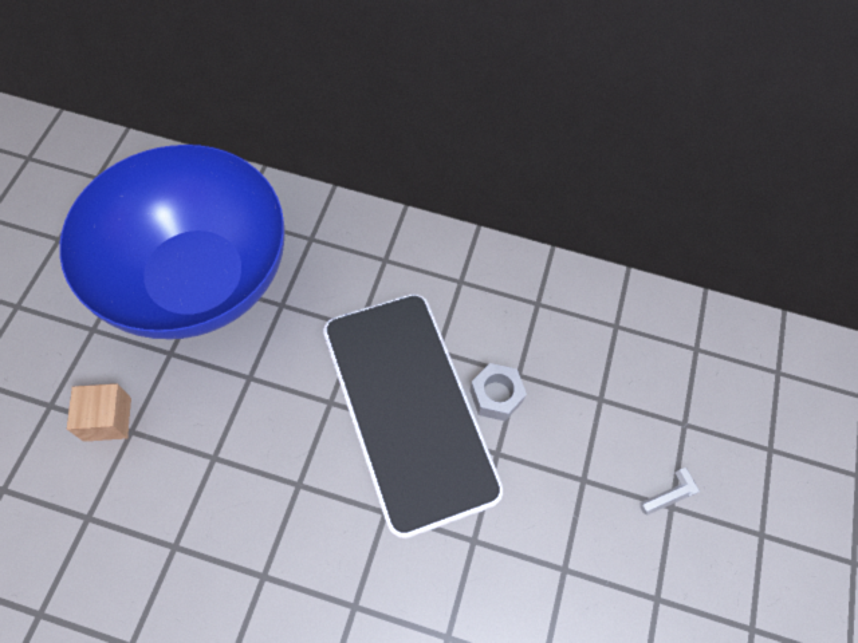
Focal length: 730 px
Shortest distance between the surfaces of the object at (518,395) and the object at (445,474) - 0.4 cm
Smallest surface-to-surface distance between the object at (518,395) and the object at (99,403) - 22.7 cm
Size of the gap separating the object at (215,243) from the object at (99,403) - 3.3 cm
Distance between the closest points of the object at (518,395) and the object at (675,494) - 9.9 cm
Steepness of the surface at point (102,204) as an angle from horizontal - 69 degrees
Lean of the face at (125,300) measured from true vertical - 50 degrees
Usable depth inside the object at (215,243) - 5.2 cm
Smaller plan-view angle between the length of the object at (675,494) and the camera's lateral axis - 23 degrees
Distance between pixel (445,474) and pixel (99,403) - 22.2 cm
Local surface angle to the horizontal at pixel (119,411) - 88 degrees
